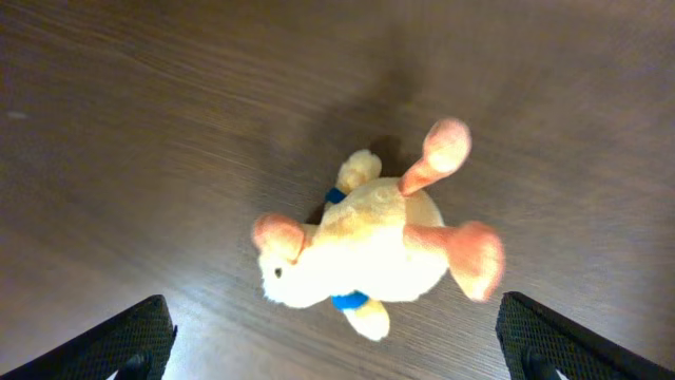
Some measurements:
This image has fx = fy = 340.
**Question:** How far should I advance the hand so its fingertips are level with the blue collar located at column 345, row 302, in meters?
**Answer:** 0.081 m

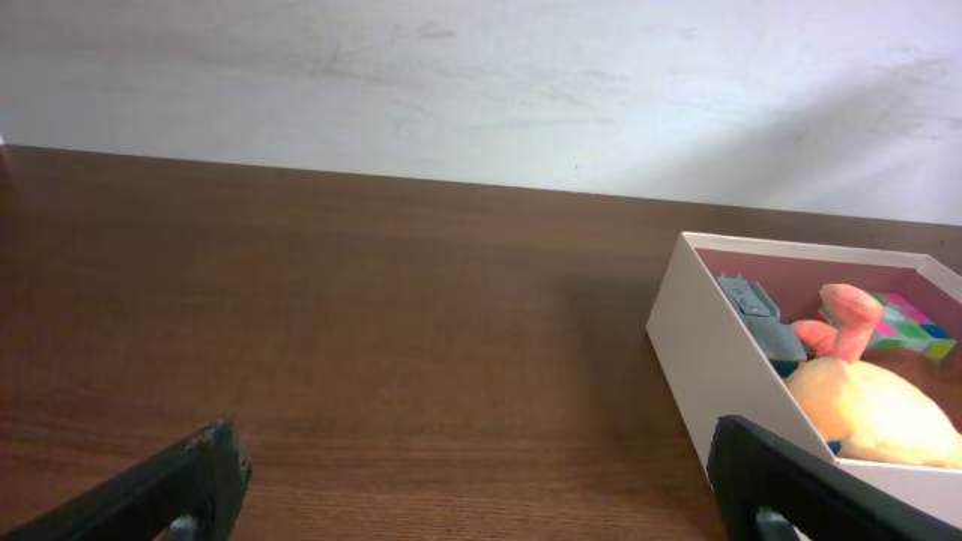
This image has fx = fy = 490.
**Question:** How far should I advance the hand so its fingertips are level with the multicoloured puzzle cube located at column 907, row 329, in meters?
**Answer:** 0.216 m

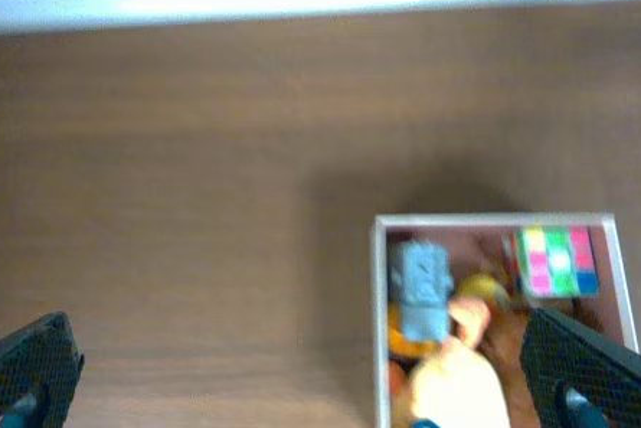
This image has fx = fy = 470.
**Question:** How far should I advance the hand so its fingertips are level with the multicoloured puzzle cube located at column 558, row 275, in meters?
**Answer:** 0.250 m

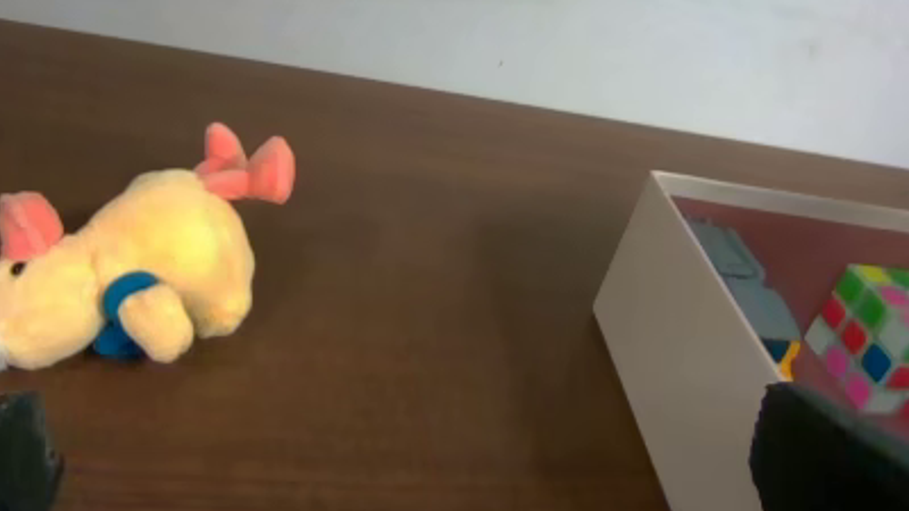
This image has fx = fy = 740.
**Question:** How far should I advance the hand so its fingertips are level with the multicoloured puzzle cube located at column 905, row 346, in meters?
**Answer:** 0.213 m

